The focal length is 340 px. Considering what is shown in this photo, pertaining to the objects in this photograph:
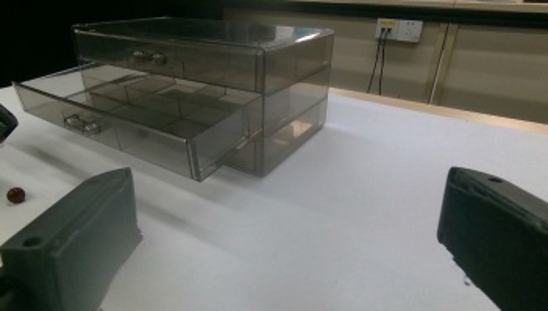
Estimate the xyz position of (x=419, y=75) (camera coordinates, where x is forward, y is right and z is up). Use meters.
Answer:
(1.362, 0.568, 0.313)

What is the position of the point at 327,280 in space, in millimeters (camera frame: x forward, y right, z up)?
(184, 29, -68)

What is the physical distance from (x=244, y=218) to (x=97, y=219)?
0.17 metres

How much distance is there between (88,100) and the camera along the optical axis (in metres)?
0.36

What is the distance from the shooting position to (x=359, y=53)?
1454mm

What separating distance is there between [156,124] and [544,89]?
1331 mm

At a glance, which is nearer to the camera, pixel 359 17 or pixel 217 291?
pixel 217 291

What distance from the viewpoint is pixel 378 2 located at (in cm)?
127.2

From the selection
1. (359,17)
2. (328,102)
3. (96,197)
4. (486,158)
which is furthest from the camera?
(359,17)

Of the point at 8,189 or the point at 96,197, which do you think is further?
the point at 8,189

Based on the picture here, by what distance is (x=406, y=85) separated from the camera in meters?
1.40

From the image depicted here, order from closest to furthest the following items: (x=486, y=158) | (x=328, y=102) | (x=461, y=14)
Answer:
(x=486, y=158)
(x=328, y=102)
(x=461, y=14)

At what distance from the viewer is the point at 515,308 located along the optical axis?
7.6 cm

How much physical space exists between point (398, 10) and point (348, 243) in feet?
4.33

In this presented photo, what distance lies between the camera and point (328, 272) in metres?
0.19

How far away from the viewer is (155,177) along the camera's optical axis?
0.27 meters

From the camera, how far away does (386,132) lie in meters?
0.36

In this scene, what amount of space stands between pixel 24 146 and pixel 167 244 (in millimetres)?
218

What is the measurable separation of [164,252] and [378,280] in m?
0.12

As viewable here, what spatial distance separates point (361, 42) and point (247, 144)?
1.31 m

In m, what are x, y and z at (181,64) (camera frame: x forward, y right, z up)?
(0.273, -0.075, 0.074)

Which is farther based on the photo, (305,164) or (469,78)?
(469,78)

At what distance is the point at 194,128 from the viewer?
294 mm
